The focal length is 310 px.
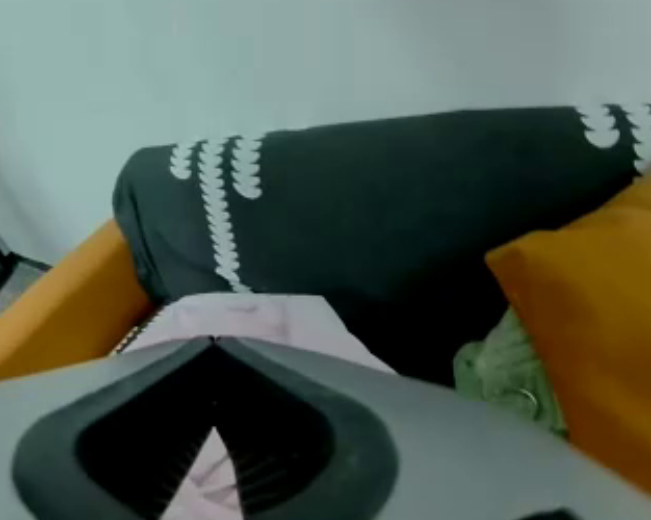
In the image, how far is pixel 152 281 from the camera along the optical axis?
0.590 meters

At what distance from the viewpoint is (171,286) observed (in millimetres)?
586

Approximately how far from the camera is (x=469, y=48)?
319 millimetres

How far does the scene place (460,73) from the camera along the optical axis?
1.122 ft

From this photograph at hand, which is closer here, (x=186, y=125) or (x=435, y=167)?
(x=435, y=167)

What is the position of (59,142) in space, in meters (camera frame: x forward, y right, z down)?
(0.535, -0.636, -0.258)

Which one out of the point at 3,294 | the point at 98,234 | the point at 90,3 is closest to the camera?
the point at 90,3

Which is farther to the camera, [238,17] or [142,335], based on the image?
[142,335]

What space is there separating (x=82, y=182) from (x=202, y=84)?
47.8 cm

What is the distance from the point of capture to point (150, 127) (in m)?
0.474

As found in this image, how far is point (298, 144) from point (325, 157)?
0.141 feet

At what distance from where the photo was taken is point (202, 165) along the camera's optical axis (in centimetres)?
45.5

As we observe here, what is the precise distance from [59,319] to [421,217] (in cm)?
58.1

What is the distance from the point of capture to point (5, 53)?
0.370m

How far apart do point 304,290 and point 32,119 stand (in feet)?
2.571

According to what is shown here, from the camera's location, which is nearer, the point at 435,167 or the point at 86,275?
the point at 435,167

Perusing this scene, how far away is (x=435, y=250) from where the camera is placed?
411 millimetres

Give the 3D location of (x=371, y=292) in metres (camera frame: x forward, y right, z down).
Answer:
(0.469, 0.064, 0.046)

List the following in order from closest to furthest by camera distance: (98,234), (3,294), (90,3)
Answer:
1. (90,3)
2. (98,234)
3. (3,294)

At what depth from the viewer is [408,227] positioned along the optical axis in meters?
0.408

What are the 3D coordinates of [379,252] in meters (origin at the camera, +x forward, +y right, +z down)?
(0.436, 0.071, -0.009)

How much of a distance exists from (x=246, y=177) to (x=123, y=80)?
30.7 cm

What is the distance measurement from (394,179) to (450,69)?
0.151m
